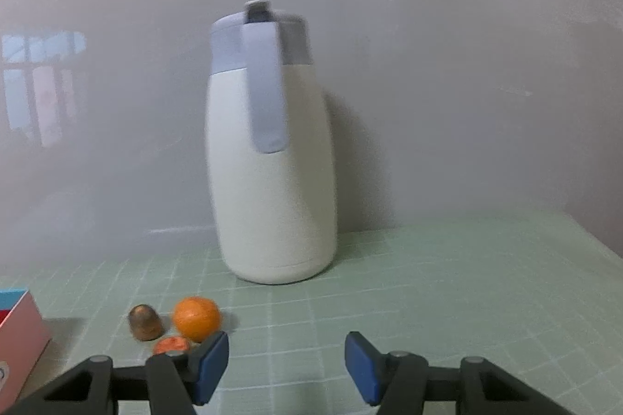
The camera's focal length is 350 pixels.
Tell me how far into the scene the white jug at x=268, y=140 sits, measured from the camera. The white jug at x=268, y=140 is at a depth of 24.1 cm.
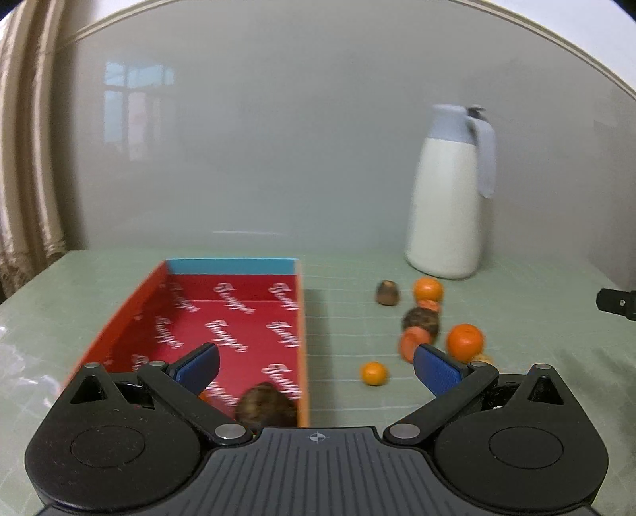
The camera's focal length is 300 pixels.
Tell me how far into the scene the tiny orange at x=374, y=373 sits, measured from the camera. The tiny orange at x=374, y=373 is at a depth of 24.1 cm.
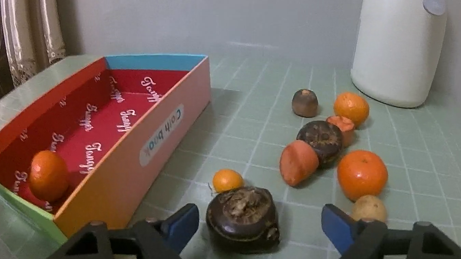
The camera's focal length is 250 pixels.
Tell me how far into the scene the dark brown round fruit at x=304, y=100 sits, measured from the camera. The dark brown round fruit at x=304, y=100 is at a depth of 27.7 cm.
